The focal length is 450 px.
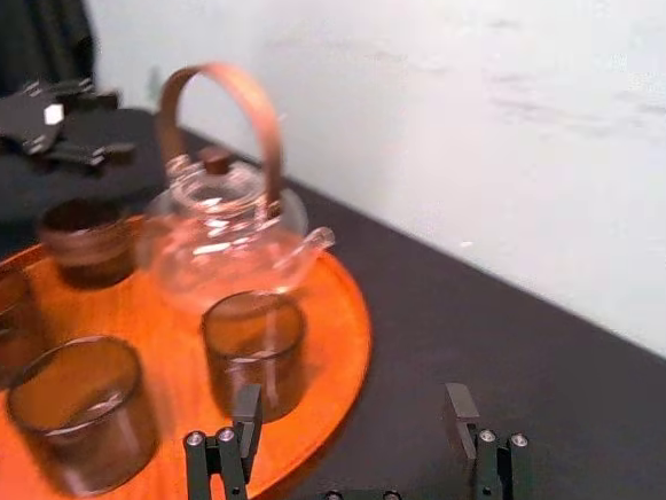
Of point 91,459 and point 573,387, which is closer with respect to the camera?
point 91,459

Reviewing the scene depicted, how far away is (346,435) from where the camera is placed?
0.284 metres

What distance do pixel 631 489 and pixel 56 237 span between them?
0.443 m

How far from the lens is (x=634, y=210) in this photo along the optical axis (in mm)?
350

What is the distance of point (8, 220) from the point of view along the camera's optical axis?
19.40 inches

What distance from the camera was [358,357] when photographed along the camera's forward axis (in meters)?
0.338

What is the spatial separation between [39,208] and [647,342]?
63.8 centimetres

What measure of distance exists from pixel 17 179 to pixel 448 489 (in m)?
0.615

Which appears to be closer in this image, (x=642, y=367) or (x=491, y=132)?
(x=642, y=367)

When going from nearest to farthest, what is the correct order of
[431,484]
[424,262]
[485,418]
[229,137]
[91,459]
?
[91,459] → [431,484] → [485,418] → [424,262] → [229,137]

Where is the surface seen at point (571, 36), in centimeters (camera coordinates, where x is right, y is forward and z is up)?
(17.8, 33.6, 15.9)

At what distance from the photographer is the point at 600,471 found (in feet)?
0.880

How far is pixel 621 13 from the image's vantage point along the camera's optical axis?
1.014 feet

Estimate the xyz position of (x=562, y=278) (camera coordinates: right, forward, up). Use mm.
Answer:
(213, 415, -26)

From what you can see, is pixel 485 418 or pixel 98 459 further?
pixel 485 418

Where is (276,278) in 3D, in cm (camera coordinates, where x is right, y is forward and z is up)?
(-4.3, 35.0, -2.2)

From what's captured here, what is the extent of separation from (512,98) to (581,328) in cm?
20.5

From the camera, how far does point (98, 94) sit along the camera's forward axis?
41.2 cm

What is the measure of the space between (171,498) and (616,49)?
1.343 ft

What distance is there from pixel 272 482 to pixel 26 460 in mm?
147

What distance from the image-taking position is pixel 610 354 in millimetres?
353

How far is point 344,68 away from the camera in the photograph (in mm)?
506

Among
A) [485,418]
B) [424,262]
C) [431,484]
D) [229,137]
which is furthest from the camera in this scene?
[229,137]
